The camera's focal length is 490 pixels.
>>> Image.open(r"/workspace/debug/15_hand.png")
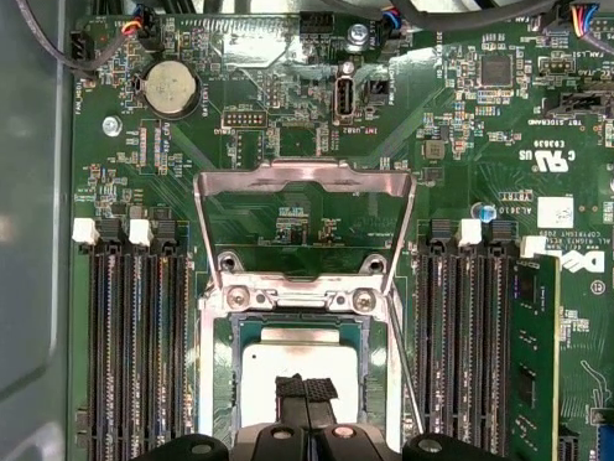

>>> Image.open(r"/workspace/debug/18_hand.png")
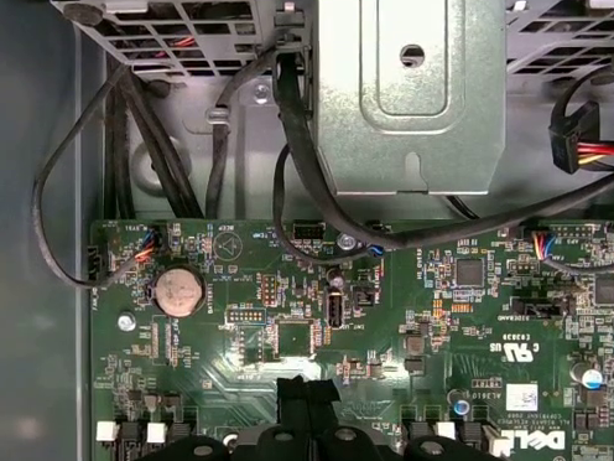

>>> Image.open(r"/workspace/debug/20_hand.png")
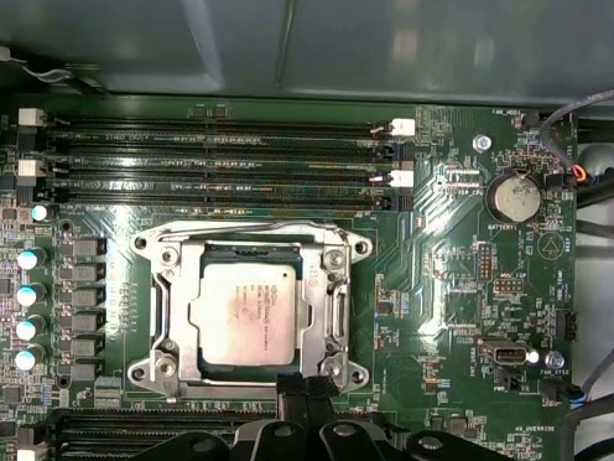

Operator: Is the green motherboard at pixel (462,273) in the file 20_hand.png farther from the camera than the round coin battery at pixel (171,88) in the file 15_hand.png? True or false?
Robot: true
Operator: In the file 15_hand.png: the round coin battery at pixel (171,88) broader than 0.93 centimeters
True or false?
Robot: true
